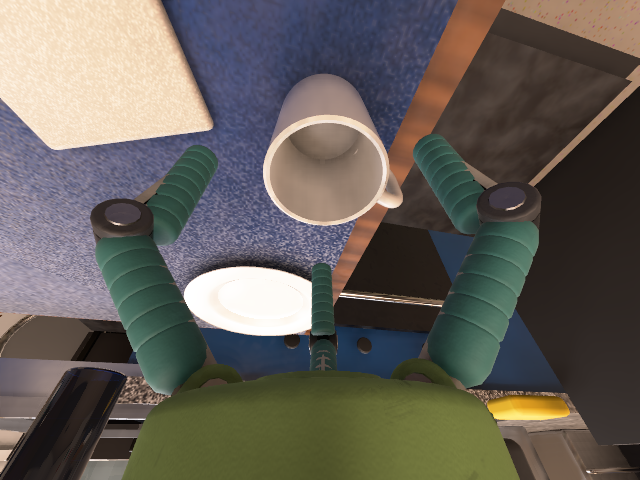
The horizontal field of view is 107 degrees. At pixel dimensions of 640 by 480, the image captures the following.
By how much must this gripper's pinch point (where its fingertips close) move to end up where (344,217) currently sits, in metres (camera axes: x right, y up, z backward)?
(0.020, -0.003, -0.051)

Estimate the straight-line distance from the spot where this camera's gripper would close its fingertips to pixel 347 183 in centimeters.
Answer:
8.3

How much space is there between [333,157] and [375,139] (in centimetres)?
10.9

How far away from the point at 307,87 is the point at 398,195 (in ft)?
0.339

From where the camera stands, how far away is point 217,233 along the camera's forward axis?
1.061ft

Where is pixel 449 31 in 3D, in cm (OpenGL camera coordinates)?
(10.0, 16.1, -18.5)

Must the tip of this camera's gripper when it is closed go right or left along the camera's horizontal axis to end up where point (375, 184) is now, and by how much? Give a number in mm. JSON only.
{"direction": "right", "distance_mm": 40}

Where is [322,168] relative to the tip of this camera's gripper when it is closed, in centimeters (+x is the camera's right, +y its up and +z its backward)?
(0.4, 4.9, -10.0)

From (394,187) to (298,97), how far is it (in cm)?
10.1

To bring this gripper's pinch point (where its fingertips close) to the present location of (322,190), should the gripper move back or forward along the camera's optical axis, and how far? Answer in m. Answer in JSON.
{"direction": "forward", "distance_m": 0.077}

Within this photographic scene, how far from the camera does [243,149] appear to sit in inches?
9.32

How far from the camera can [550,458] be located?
3.689ft

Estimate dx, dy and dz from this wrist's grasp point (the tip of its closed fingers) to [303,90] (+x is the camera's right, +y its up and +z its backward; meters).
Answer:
(-0.010, 0.084, -0.037)

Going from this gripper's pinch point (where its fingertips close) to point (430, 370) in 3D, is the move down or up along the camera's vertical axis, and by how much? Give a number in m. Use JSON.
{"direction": "down", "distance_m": 0.048}

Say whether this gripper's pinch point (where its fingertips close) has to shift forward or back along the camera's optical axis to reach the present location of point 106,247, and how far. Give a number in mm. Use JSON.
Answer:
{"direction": "back", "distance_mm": 67}

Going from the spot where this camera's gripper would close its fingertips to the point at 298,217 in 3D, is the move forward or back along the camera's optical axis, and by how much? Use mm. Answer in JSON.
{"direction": "forward", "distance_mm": 48}

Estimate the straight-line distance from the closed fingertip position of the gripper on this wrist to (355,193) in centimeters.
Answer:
6.8

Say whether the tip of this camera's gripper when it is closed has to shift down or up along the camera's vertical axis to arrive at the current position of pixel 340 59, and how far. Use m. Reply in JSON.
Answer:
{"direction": "up", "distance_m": 0.120}

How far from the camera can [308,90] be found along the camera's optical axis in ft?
0.528

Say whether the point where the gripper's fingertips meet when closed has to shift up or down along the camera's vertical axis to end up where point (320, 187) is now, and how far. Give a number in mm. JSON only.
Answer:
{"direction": "up", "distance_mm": 26}
